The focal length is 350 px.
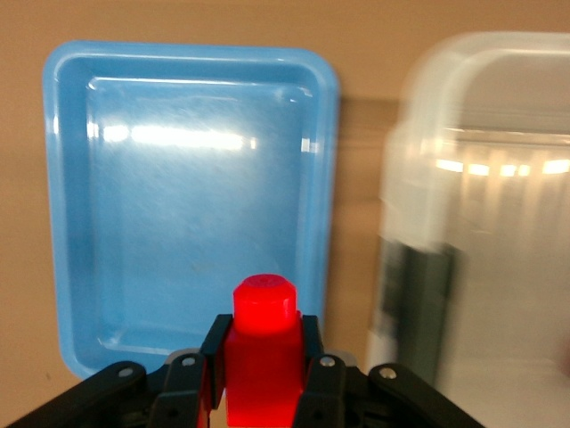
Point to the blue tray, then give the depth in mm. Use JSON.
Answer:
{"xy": [191, 197], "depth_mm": 345}

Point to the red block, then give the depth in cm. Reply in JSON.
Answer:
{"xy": [263, 358], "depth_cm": 13.1}

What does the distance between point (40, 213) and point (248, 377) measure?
1.102 ft

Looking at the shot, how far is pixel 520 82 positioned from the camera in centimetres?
18.6

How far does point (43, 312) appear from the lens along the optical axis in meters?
0.375

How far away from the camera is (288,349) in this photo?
0.131m

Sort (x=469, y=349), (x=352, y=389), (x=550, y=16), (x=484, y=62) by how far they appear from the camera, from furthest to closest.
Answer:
(x=469, y=349) > (x=550, y=16) > (x=484, y=62) > (x=352, y=389)

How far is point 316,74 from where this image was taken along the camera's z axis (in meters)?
0.291

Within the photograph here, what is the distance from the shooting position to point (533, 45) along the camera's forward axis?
0.151 metres

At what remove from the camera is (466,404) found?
36.9 cm

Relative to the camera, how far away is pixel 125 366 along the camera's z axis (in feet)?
0.365

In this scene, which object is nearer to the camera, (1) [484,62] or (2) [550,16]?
(1) [484,62]

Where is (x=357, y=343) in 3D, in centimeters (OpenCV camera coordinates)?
(7.4, 13.3, 36.4)

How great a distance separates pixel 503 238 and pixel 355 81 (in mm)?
209

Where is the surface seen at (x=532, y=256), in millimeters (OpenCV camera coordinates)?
(240, 38, 336)

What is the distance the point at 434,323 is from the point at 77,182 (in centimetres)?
33.5

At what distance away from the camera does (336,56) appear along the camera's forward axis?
315mm

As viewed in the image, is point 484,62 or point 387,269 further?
point 387,269

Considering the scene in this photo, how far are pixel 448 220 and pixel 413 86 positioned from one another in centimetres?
13.1
